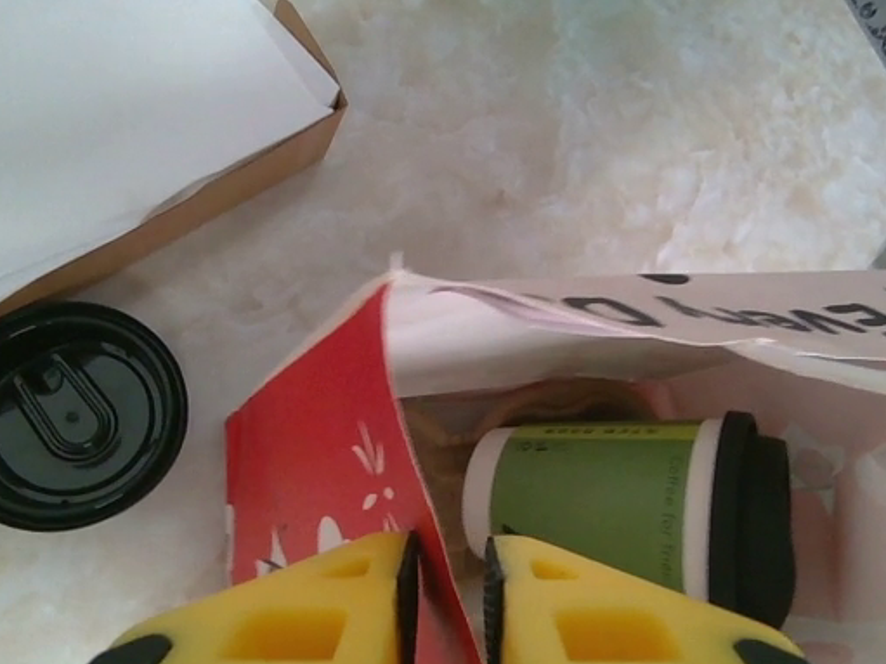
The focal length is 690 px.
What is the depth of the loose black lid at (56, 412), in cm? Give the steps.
Actual span ≈ 8.8 cm
Endpoints: (16, 312), (99, 521)
Apparent span = √((99 − 16)² + (521 − 312)²) = 225 px
Depth = focal length × actual span / apparent span = 690 × 8.8 / 225 = 27.0 cm
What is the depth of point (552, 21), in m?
0.436
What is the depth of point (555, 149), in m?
0.418
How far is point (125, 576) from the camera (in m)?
0.292
